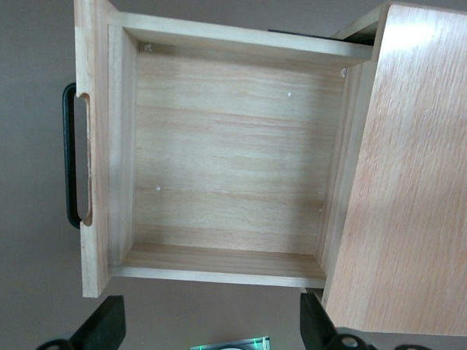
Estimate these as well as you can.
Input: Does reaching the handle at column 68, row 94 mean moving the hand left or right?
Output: Left.
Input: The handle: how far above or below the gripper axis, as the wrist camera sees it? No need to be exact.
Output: Up: 0.13 m.
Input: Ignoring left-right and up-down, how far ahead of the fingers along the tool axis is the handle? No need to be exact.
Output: 0.18 m.
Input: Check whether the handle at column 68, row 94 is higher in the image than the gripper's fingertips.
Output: Yes.
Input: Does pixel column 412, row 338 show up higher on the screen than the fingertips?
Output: No.
